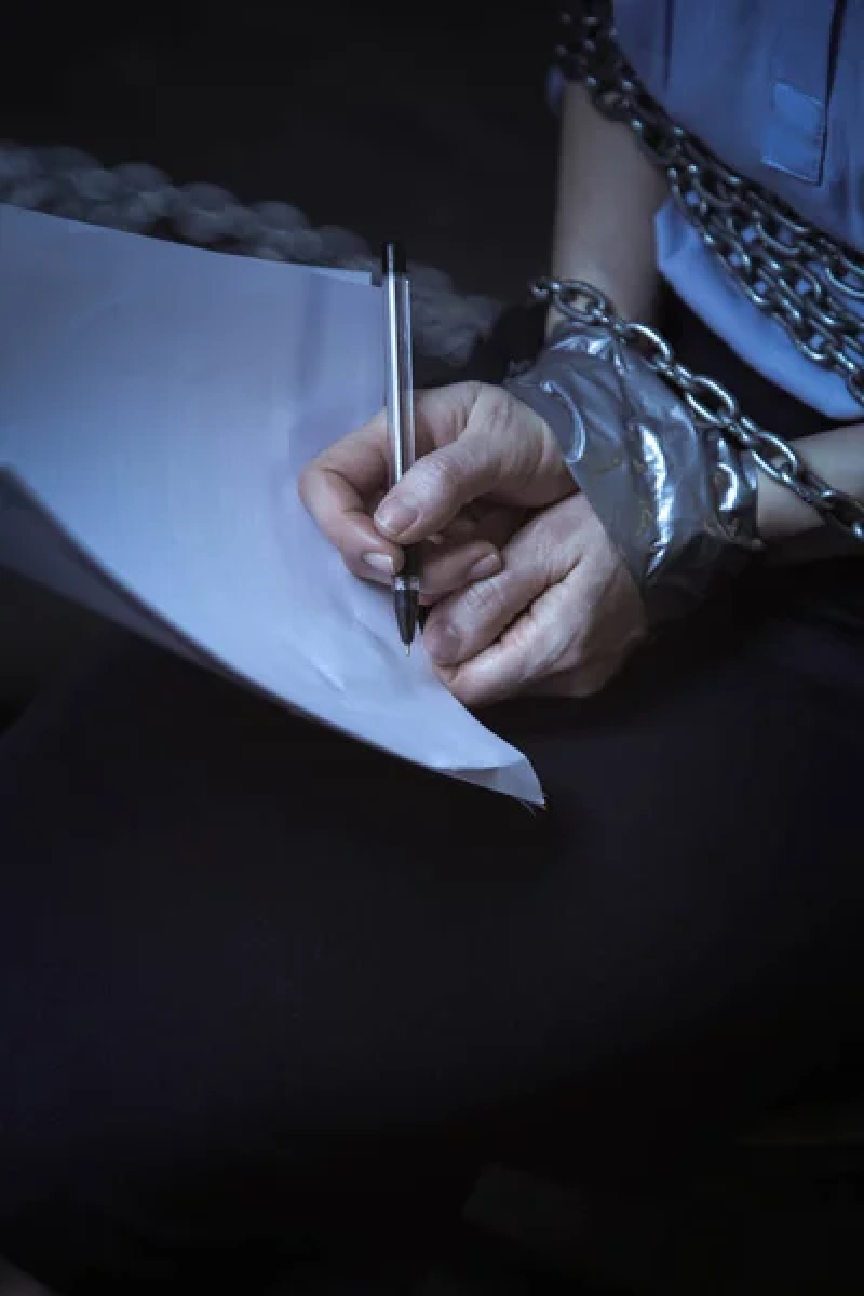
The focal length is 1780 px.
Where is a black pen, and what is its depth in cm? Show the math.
Position in the image: (398, 415)
Edges: (394, 243), (407, 649)
Size in pixels = √((407 − 394)² + (649 − 243)²) = 406 px
Actual size ≈ 13.8 cm
Depth = focal length × actual size ÷ size in pixels = 1780 × 13.8 ÷ 406 = 60.5 cm
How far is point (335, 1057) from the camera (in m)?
0.56
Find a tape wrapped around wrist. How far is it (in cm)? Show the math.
Position in the image: (644, 467)
Edges: (554, 333), (720, 577)
Size in pixels = √((720 − 554)² + (577 − 333)²) = 295 px
Actual size ≈ 10.8 cm
Depth = focal length × actual size ÷ size in pixels = 1780 × 10.8 ÷ 295 = 65.2 cm
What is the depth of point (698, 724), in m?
0.65
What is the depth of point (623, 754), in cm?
63.1
